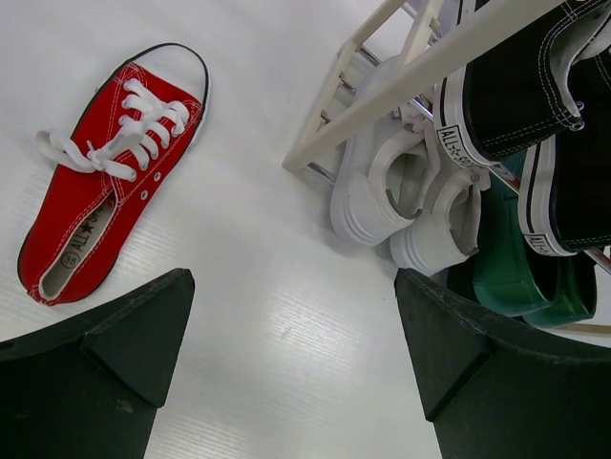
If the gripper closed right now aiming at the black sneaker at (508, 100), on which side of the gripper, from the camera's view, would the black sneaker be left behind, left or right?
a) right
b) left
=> a
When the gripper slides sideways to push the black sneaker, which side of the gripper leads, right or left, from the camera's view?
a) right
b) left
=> a
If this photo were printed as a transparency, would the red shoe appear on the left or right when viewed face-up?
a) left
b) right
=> a
